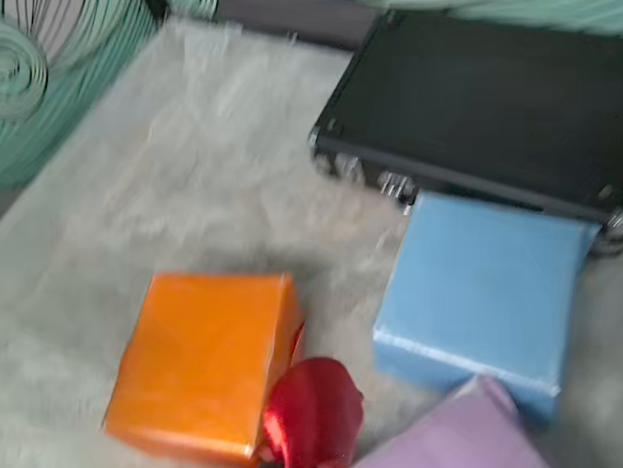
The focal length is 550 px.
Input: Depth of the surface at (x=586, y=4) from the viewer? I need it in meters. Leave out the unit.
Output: 0.545
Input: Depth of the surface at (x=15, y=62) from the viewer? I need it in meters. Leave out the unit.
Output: 0.712
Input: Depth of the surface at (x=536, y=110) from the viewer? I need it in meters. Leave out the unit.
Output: 0.519
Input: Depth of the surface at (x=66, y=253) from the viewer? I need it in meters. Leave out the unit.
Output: 0.633
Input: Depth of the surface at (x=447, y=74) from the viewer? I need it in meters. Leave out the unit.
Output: 0.562
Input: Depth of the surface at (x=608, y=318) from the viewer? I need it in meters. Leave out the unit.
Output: 0.485
